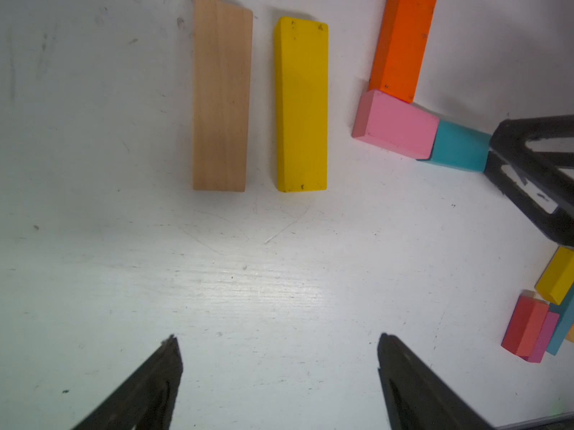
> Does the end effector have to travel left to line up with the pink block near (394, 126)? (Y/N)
N
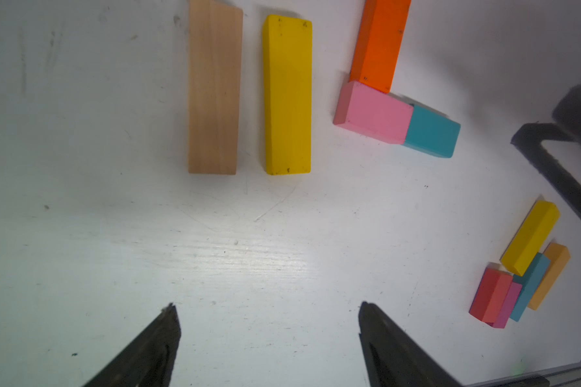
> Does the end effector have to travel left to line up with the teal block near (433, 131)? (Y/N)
N
